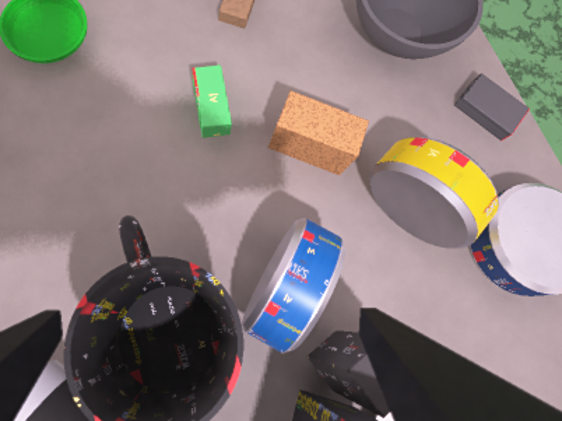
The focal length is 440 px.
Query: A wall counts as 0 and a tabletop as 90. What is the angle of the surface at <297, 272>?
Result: 90 deg
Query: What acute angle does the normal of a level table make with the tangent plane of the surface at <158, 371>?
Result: 90 deg
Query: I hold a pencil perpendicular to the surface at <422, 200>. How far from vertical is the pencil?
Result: 90 deg
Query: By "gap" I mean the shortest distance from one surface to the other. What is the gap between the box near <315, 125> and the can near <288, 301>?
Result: 6cm
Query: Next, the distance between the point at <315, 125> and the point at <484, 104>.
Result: 17cm
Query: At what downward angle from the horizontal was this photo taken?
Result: 73 deg
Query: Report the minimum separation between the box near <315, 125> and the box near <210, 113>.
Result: 3cm
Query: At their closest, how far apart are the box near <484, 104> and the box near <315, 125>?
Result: 11cm
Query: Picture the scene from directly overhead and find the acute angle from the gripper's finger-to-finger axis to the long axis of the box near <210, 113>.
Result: 80 deg
